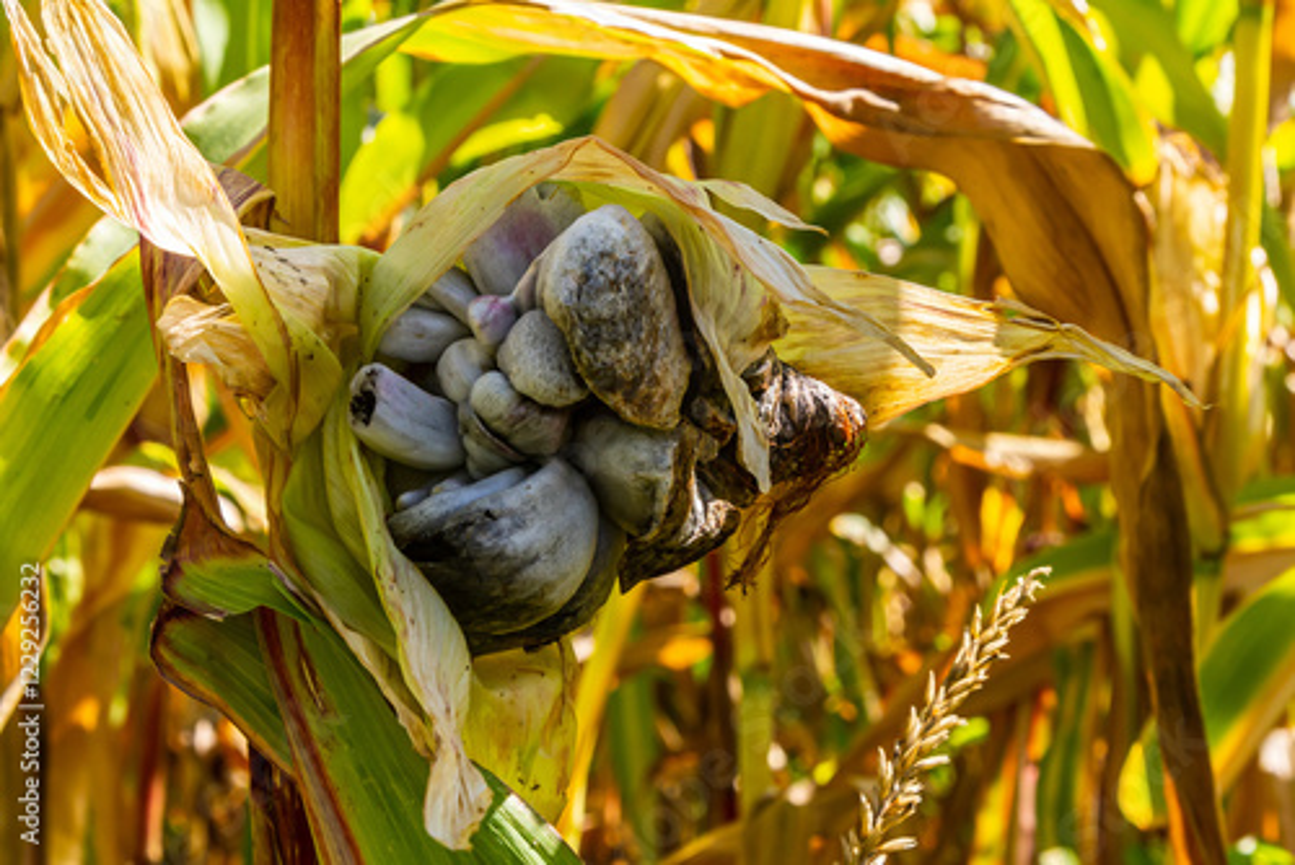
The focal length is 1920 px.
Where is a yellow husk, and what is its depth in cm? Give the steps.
Location: (938, 340)
Edge pixels: (788, 335), (1197, 402)
Size in pixels = √((1197 − 788)² + (402 − 335)²) = 414 px
Physical size ≈ 13.4 cm
Depth = focal length × physical size / size in pixels = 1920 × 13.4 / 414 = 62.1 cm
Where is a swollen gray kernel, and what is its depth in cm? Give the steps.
Location: (508, 550)
Edge pixels: (428, 576), (596, 519)
Size in pixels = √((596 − 428)² + (576 − 519)²) = 177 px
Physical size ≈ 4.7 cm
Depth = focal length × physical size / size in pixels = 1920 × 4.7 / 177 = 51.0 cm
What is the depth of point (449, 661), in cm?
50.5
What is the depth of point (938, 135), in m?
0.78
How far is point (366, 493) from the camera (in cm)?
51.2
